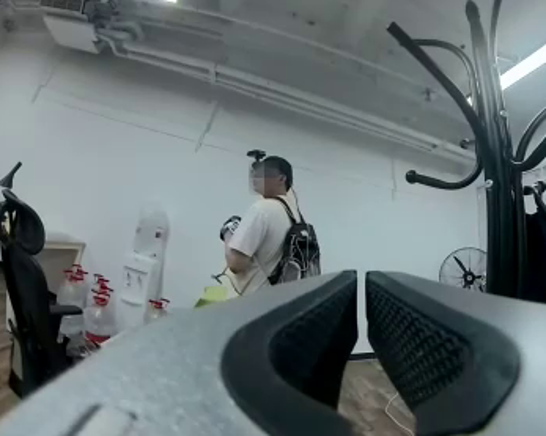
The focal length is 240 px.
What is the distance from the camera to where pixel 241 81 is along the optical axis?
2.377 meters

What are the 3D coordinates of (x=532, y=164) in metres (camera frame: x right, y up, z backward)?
(0.251, 0.038, -0.139)

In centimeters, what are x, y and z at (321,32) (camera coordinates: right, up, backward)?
(46.5, 234.1, -241.5)

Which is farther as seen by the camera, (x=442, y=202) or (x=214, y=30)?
(x=442, y=202)

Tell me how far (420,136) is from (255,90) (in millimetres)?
2082

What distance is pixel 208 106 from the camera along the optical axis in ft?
9.295

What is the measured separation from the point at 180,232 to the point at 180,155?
84.0cm

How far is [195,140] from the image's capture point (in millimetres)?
2774

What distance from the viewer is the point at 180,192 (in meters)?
2.701

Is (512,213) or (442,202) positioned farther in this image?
(442,202)

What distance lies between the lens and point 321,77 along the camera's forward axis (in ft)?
9.012

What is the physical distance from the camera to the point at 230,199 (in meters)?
2.741

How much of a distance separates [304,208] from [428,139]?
1810 mm

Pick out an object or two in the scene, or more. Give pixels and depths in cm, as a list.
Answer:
- rack (502, 184): 18.6 cm

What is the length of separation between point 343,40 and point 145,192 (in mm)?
2992

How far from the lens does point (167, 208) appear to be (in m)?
2.667

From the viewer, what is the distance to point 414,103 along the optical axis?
108.78 inches

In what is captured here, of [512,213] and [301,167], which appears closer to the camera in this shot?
[512,213]
